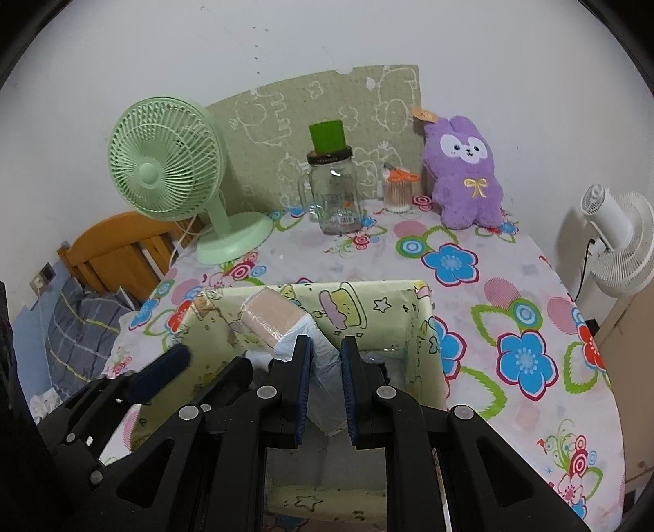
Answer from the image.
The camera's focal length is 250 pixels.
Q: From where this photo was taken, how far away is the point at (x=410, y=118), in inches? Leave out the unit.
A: 15.5
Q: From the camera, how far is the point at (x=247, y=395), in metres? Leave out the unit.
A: 0.075
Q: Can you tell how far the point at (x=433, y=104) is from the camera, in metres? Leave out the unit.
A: 0.365
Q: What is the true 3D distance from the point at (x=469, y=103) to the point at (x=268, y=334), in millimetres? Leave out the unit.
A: 539
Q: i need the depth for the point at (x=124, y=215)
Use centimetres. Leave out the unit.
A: 56.2
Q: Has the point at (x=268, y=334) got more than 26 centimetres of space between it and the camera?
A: no
